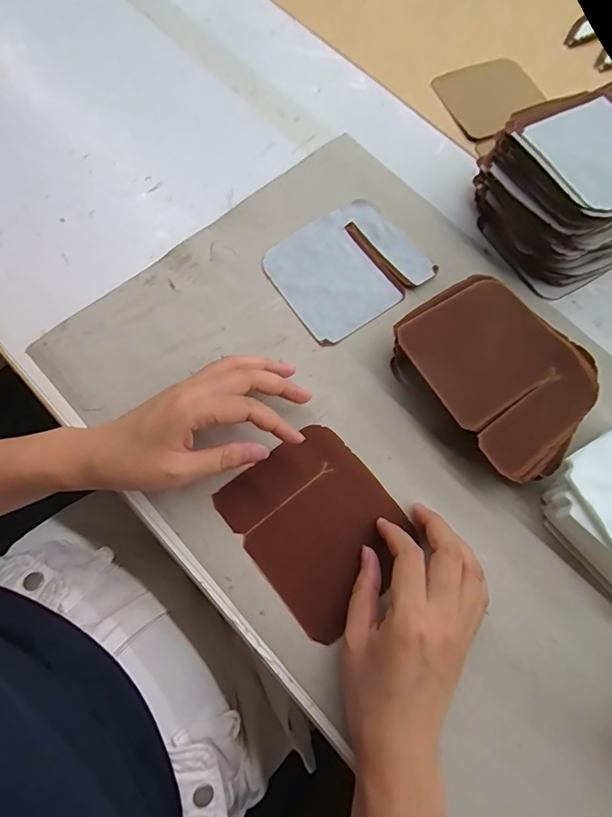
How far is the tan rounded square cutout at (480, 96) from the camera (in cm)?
48.6
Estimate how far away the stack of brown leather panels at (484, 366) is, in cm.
36.1
